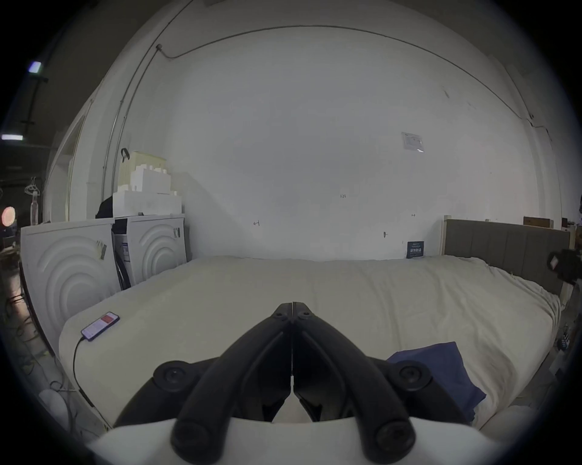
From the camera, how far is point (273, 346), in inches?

Roughly 2.6 in.

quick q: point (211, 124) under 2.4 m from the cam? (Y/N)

Y.

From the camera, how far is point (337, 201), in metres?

Roughly 1.222 m.

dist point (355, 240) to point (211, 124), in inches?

Just about 62.0 in.

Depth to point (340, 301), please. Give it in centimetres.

58.1 cm from the camera.

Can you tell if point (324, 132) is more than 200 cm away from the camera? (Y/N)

N.

